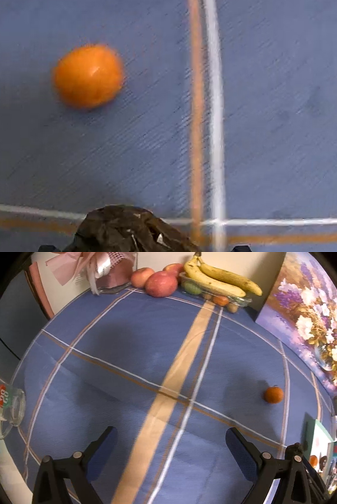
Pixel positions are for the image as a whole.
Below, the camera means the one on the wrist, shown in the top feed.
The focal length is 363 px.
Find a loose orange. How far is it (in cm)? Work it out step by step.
Location: (88, 75)
Edge pixels: (57, 93), (121, 61)
Span in pixels = sqrt((121 - 57)**2 + (93 - 61)**2) = 72 px
True span ~ 3.7 cm
Depth = focal length * true span / span in pixels = 363 * 3.7 / 72 = 18.7 cm
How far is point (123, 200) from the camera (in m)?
0.17
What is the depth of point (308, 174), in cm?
15.3
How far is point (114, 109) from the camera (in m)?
0.19
